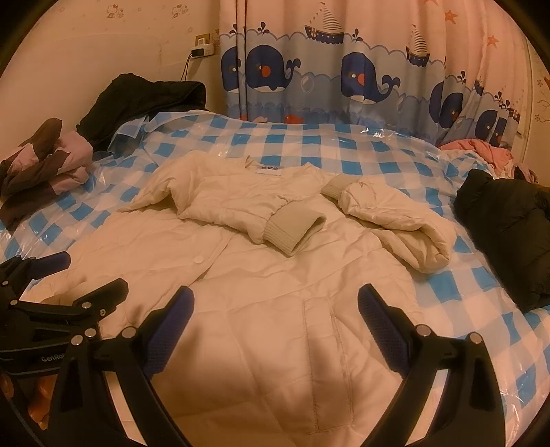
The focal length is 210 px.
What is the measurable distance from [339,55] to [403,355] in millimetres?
977

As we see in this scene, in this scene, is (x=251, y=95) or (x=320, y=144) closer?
(x=320, y=144)

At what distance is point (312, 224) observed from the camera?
0.30 m

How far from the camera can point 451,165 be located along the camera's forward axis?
555 mm

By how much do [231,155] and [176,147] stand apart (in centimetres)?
18.0

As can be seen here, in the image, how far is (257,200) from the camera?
0.33 m

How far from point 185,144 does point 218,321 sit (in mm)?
577

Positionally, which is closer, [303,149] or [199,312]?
[199,312]

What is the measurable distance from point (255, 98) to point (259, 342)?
0.92 meters

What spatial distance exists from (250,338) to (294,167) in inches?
17.42

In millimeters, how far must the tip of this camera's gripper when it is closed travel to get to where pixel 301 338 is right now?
99

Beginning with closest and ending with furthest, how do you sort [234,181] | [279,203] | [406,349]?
[406,349]
[279,203]
[234,181]

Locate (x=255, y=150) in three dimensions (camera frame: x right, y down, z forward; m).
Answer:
(-0.058, -0.237, 0.595)

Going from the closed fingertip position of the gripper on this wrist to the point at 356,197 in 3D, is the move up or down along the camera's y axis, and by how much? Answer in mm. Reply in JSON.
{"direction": "up", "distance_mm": 95}

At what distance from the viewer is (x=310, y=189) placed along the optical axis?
0.45m

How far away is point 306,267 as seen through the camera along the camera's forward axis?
274mm

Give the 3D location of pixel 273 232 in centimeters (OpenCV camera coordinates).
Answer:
(-0.2, 0.3, 29.5)

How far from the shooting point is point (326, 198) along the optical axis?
0.41m

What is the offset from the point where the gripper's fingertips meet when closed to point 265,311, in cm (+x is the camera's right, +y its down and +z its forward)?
(-1.2, 5.2, 8.9)

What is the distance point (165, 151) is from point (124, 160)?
144 mm

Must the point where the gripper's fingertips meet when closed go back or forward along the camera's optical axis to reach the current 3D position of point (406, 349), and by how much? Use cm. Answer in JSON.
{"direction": "back", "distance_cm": 6.7}

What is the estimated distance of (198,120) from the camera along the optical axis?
0.65 metres

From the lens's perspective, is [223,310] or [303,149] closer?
[223,310]

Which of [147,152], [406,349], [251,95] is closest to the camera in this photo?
[406,349]

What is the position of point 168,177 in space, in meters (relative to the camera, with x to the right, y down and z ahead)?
(-0.192, -0.095, 0.337)

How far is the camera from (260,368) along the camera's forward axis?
16.2 cm

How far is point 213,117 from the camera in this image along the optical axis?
67.8 centimetres
